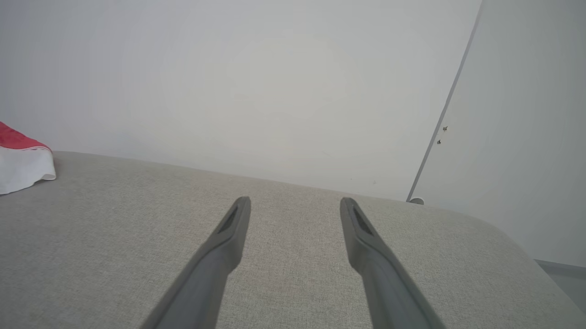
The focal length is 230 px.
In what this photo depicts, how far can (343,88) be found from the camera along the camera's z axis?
0.520 meters

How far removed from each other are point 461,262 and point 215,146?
1.957 ft

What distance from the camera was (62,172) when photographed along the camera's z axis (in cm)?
40.3

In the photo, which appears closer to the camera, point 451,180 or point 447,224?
point 447,224

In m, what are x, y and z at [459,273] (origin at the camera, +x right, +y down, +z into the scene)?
(0.216, 0.119, 0.285)

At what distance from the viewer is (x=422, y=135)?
54.4 centimetres

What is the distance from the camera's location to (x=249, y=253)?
0.274 m

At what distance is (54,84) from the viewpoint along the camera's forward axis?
0.619 metres

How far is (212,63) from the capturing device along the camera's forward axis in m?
0.535

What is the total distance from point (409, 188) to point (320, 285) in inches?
18.55

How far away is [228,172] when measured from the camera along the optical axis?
2.187ft

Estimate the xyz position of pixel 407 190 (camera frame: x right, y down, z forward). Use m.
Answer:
(0.313, 0.022, 0.615)

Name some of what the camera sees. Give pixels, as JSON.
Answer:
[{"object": "garment", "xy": [20, 167]}]

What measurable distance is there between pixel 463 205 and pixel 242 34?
76.2 centimetres

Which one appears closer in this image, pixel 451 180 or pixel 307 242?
pixel 307 242

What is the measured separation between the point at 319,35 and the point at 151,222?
0.478 m

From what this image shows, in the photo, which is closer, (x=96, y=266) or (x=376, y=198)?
(x=96, y=266)

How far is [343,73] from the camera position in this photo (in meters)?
0.507
